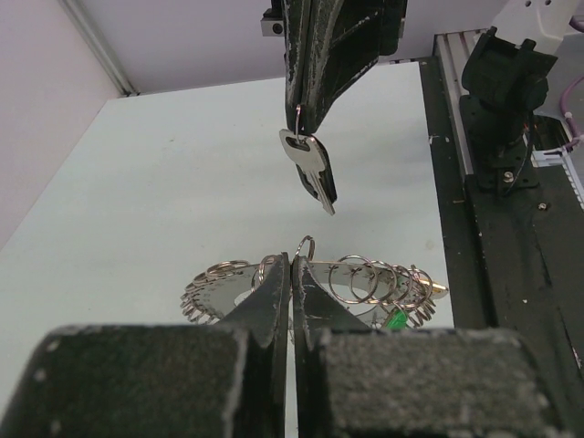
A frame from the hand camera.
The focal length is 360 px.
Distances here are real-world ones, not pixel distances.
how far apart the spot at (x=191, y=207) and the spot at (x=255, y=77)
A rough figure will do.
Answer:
about 414 millimeters
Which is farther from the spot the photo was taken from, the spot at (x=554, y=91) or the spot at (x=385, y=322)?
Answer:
the spot at (x=554, y=91)
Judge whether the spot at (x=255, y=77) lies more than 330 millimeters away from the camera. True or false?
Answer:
true
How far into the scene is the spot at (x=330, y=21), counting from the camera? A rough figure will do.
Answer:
about 143 millimeters
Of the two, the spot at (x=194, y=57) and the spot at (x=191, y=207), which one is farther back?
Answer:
the spot at (x=194, y=57)
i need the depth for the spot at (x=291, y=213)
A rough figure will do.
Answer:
about 514 millimeters
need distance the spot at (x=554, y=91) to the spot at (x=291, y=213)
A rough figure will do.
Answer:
about 446 millimeters
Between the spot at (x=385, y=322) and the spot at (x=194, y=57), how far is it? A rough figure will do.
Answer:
about 802 millimeters
